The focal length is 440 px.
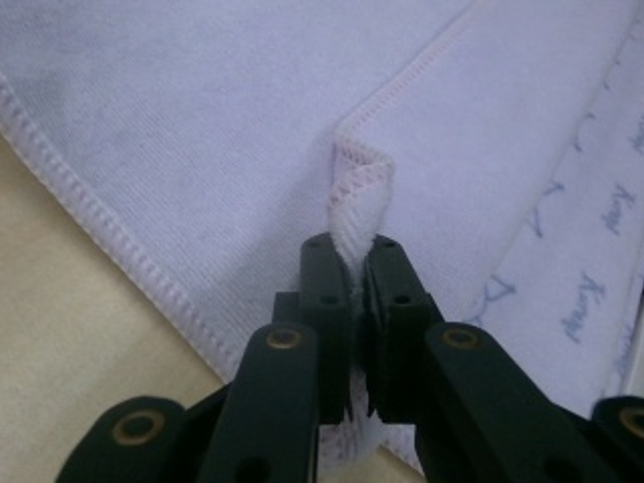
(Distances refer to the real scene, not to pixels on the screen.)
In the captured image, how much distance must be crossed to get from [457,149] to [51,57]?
0.135m

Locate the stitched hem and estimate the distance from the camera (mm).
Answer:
[361,186], 113 mm

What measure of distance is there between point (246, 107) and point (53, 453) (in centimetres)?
10.4

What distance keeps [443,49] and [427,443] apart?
16.5cm

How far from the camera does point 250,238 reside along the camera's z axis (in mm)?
111

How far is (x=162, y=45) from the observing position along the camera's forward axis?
0.125 meters

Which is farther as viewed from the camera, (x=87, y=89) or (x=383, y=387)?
(x=87, y=89)

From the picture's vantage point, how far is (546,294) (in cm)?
16.4

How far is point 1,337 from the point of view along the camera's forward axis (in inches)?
4.04

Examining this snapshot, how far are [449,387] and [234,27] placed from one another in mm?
136

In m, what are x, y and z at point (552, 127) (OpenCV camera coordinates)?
(0.100, -0.050, 0.193)

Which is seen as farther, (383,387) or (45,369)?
(45,369)

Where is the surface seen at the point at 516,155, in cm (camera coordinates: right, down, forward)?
(7.8, -3.4, 17.8)

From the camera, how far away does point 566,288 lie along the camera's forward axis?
0.554ft

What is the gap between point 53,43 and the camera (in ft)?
0.349

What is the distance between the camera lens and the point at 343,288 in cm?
8.4

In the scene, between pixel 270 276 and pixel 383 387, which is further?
pixel 270 276

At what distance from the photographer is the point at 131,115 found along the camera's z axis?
11.2 cm
